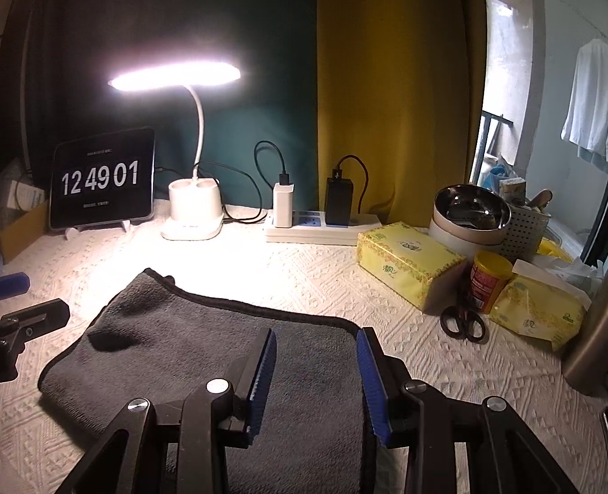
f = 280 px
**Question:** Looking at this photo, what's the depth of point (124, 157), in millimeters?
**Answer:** Around 420 millimeters

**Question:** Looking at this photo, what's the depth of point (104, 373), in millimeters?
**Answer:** Around 180 millimeters

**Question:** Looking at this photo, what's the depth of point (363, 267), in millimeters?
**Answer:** Around 361 millimeters

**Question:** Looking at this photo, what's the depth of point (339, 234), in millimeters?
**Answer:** Around 413 millimeters

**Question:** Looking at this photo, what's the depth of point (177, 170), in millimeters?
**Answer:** Around 481 millimeters

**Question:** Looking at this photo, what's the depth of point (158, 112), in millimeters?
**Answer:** Around 424 millimeters

